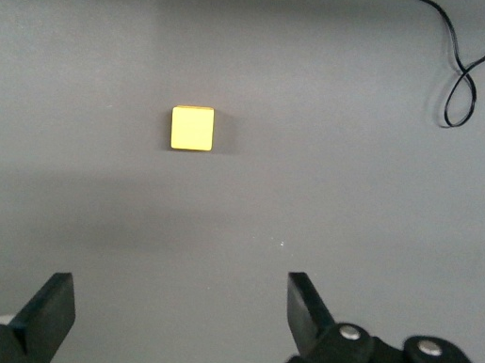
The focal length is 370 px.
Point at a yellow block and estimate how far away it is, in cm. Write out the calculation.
Pixel: (191, 121)
Endpoints: (191, 148), (193, 106)
Apparent size = √((193 - 191)² + (148 - 106)²) = 42 px
True size ≈ 5.3 cm
Distance = focal length × true size / apparent size = 370 × 5.3 / 42 = 46.7 cm
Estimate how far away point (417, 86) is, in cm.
48.4
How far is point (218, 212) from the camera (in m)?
0.519
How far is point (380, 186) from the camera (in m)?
0.508
